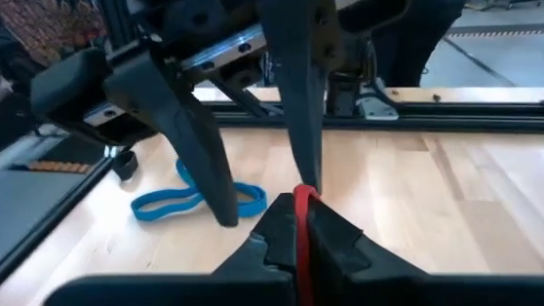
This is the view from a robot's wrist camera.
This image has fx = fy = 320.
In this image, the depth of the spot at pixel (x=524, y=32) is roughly 401 cm.
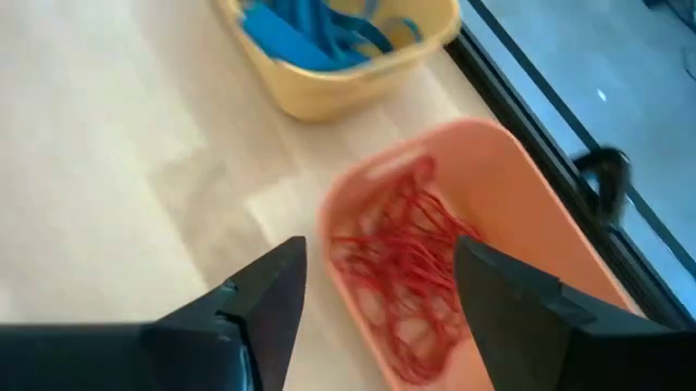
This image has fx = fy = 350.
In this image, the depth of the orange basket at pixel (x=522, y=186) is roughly 23 cm.
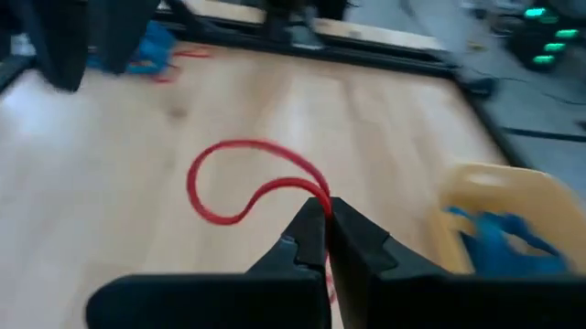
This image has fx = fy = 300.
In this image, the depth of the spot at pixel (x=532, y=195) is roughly 33 cm.
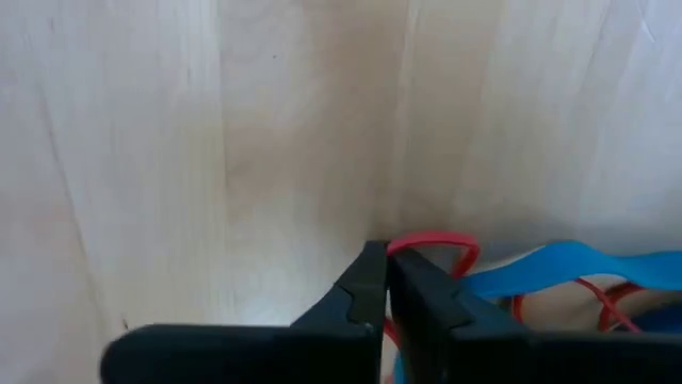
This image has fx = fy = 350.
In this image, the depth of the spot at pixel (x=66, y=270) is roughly 12 cm.
